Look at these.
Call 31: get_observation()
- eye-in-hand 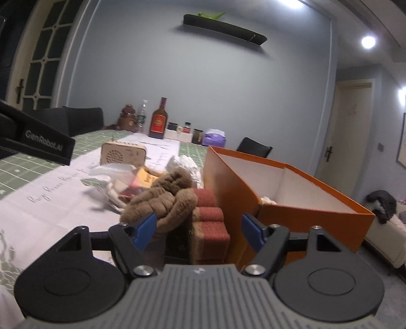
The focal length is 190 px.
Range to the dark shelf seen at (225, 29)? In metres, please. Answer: 1.061
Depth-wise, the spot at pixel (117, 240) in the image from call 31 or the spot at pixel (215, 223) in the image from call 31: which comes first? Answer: spot at pixel (117, 240) in the image from call 31
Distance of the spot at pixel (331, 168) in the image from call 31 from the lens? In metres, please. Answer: 2.408
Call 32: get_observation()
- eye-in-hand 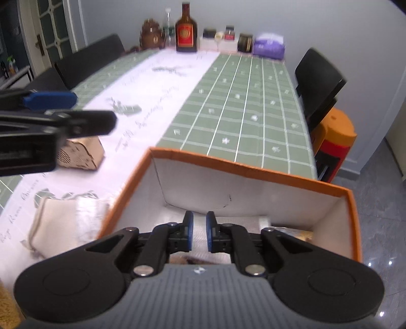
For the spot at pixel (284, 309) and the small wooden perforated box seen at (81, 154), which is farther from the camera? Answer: small wooden perforated box seen at (81, 154)
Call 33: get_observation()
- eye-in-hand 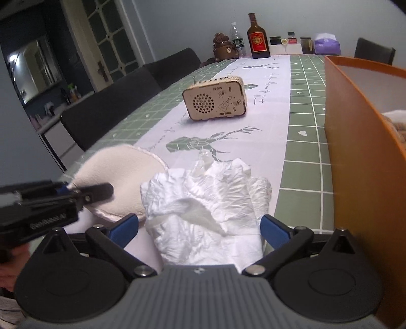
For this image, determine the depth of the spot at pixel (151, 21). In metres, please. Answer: 1.020
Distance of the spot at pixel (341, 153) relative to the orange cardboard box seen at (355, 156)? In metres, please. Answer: 0.048
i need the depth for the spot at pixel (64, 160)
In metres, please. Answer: 1.549
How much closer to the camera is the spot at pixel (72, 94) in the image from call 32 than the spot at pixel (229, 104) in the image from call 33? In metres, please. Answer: 0.186
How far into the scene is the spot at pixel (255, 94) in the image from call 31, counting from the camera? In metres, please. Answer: 1.278
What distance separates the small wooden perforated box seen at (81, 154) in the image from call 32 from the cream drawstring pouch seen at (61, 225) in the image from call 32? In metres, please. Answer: 0.126
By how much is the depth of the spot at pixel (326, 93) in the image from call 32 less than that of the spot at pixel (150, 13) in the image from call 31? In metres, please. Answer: 0.624
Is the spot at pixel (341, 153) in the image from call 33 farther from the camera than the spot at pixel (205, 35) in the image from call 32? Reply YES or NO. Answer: NO
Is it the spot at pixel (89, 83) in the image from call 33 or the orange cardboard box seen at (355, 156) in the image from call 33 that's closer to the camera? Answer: orange cardboard box seen at (355, 156) in the image from call 33
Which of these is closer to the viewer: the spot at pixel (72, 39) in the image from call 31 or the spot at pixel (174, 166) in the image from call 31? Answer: spot at pixel (174, 166) in the image from call 31
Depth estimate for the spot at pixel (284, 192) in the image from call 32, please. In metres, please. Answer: 0.177
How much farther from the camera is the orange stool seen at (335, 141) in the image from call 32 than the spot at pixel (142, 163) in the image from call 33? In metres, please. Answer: 0.481
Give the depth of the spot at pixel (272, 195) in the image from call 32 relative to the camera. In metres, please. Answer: 0.185
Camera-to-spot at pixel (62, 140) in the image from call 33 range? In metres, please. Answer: 1.504
